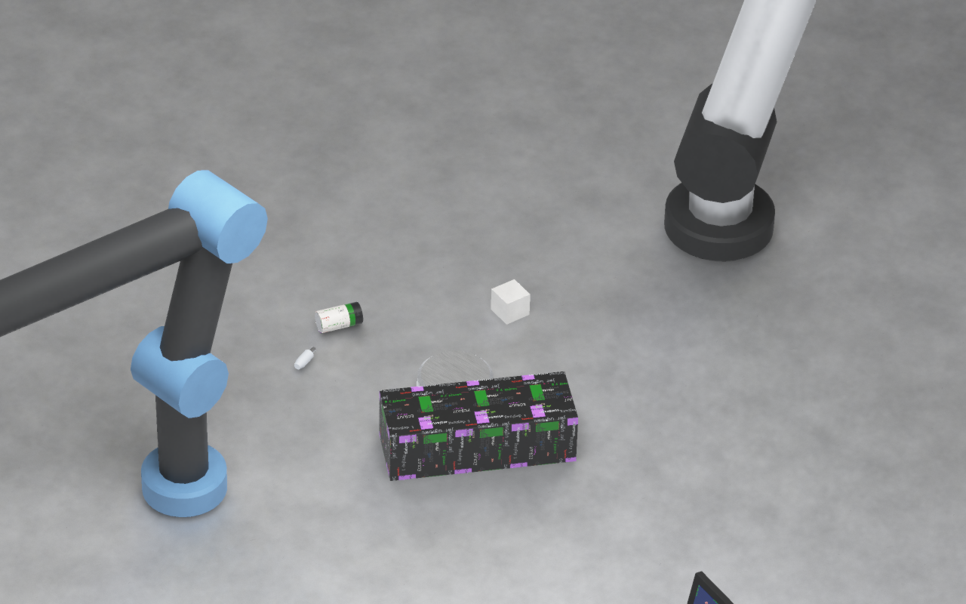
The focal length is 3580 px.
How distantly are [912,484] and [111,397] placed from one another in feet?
2.935

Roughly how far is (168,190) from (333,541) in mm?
635

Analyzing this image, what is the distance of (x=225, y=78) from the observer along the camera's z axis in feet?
14.649

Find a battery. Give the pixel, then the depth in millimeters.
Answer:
[339,317], 4088 millimeters

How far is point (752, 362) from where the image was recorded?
4078 mm

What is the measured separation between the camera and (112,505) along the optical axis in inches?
152.61

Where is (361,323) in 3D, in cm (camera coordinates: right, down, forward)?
(-13.9, 2.5, 410.7)

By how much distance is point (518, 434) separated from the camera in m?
3.903

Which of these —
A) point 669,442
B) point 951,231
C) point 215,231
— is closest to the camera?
point 215,231

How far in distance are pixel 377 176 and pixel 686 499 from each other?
0.657 meters

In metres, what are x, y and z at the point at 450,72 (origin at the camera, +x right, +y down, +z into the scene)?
(-0.040, -0.287, 4.483)

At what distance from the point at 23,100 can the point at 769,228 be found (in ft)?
3.087

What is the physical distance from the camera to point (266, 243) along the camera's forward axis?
422.0cm

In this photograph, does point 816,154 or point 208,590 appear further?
point 816,154

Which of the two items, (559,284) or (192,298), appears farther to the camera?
(559,284)

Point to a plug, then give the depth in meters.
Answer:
[304, 358], 4.049 meters

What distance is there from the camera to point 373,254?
4209 millimetres

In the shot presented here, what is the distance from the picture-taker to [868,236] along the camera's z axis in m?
4.254

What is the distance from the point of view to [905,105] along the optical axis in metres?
4.452
